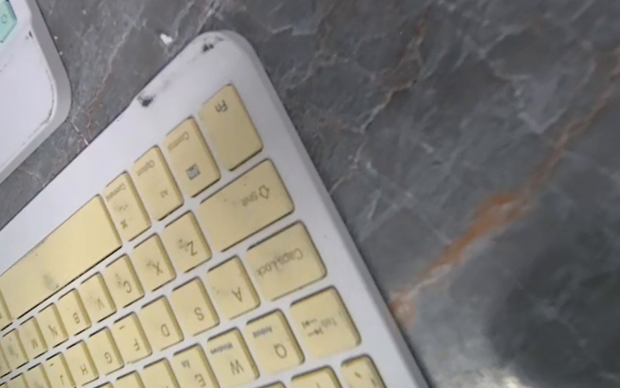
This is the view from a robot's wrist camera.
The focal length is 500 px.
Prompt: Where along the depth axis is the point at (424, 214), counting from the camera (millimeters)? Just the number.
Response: 116

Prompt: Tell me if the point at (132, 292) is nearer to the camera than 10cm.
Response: no

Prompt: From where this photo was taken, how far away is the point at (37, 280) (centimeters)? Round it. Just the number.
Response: 19

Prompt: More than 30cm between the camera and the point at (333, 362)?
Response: no

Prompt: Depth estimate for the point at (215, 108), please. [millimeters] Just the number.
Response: 132

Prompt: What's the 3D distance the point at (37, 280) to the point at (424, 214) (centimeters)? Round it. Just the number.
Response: 15

